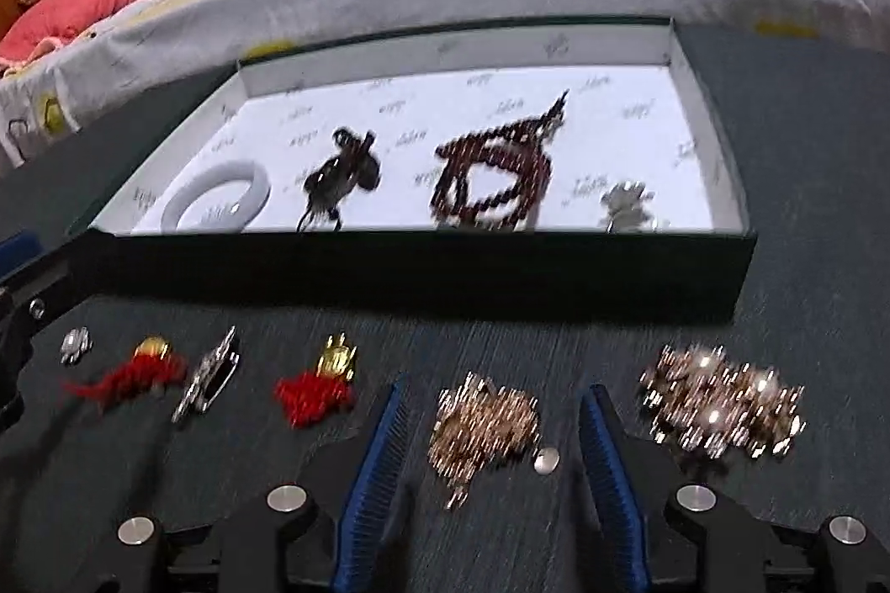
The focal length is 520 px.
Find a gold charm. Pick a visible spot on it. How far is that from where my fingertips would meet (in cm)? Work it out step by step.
Where the fingertips would meet: at (498, 414), depth ≈ 12.9 cm
Gold charm: at (482, 426), depth ≈ 14.7 cm
Forward = object depth - fingertip depth = 14.7 - 12.9 = 1.8 cm
Right of the fingertips ≈ -0.4 cm
Down from the fingertips ≈ 0.9 cm
Total distance = √(forward² + right² + down²) = √(1.8² + (-0.4)² + 0.9²) = 2.1 cm
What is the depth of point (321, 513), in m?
0.075
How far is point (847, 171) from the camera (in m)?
0.223
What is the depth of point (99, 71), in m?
0.602
